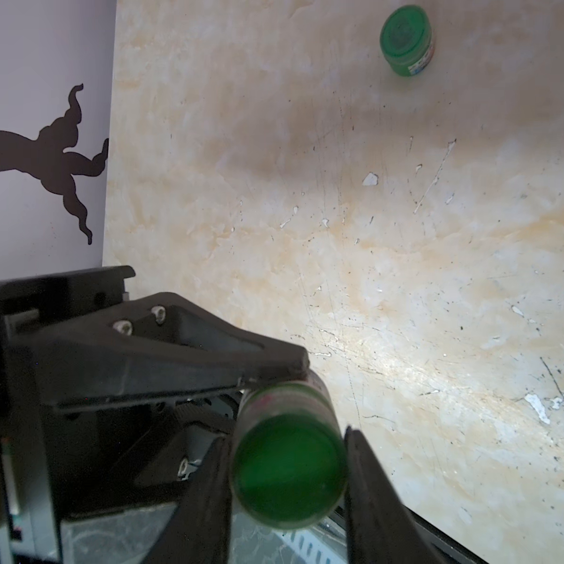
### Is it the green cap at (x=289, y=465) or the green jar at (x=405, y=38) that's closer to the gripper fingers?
green cap

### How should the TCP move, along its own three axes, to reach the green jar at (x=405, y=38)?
right: 8.5 cm, then up: 12.6 cm, then forward: 21.0 cm

